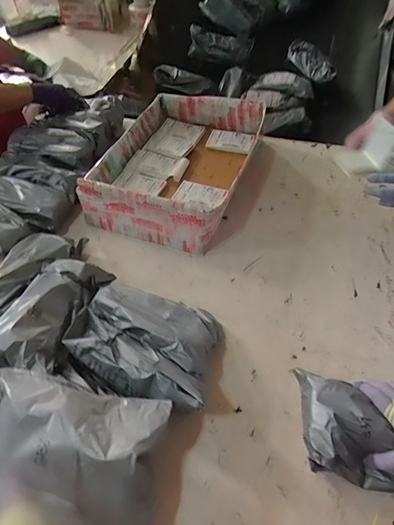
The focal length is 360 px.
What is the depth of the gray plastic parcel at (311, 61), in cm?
133.7
